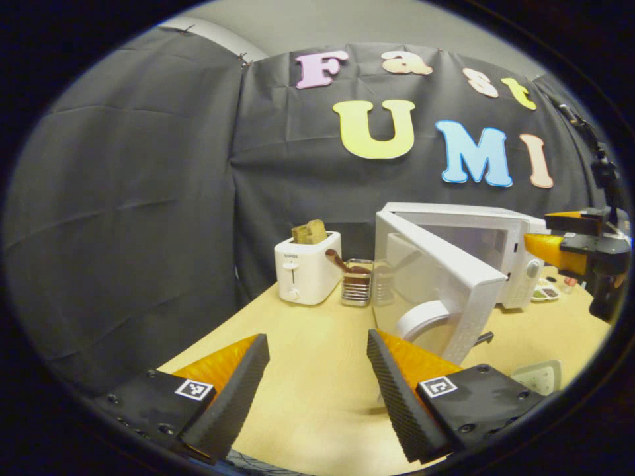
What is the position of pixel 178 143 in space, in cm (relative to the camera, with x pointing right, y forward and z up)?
(-51.8, 58.8, 40.4)

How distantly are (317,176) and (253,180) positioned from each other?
29.7cm

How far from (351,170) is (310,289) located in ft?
1.912

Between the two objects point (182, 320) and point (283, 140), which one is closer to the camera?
point (182, 320)

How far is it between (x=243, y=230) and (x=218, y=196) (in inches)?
8.67

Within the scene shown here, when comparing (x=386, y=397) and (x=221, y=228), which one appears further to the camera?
(x=221, y=228)

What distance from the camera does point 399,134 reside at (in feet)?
2.460

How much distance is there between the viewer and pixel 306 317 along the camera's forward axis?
0.500 m

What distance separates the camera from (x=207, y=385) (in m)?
0.061

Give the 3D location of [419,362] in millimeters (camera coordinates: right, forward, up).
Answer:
(55, 85, -76)

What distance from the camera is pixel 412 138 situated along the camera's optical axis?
0.741 meters

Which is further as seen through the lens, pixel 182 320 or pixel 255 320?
pixel 182 320

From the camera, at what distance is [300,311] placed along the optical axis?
0.524m

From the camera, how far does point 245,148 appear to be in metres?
0.865

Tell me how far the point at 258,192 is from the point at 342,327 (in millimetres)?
744

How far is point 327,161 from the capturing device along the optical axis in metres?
0.841

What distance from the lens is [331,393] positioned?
0.251 m

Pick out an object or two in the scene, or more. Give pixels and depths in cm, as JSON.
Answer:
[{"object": "worktop", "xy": [316, 396], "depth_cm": 24.5}]
